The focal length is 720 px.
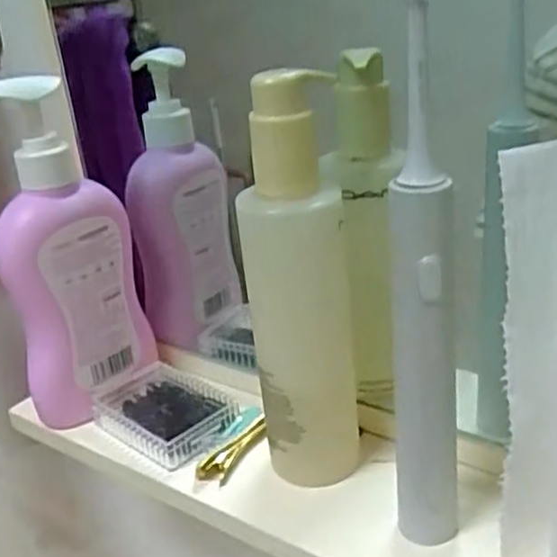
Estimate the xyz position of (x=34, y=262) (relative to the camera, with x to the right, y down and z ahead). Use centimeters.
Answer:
(-13.1, -0.9, 38.9)

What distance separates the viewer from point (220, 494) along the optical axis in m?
0.367

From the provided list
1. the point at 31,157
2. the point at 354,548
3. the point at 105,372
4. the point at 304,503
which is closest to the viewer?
the point at 354,548

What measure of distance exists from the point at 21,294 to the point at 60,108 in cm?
10.5

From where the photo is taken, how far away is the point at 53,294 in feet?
1.315

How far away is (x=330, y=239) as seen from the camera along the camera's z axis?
0.323m

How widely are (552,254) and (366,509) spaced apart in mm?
168

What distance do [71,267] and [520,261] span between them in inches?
10.18

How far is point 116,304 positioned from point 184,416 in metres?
0.083

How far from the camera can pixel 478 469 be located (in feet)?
1.168

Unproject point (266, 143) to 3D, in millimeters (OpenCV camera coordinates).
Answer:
(-5, -59, 313)

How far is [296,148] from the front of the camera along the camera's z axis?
30.7 cm

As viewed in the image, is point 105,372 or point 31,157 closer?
point 31,157

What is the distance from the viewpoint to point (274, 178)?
1.060 feet

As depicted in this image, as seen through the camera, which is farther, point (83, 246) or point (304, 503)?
point (83, 246)

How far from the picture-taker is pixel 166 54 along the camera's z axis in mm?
475

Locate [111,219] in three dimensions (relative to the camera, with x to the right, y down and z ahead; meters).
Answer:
(-0.097, -0.035, 0.421)

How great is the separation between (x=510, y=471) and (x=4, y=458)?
95.7 centimetres

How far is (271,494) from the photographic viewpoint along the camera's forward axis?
0.366 m

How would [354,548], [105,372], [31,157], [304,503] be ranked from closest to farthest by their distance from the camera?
[354,548] → [304,503] → [31,157] → [105,372]

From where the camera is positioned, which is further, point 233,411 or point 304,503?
point 233,411

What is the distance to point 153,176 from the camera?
463 millimetres
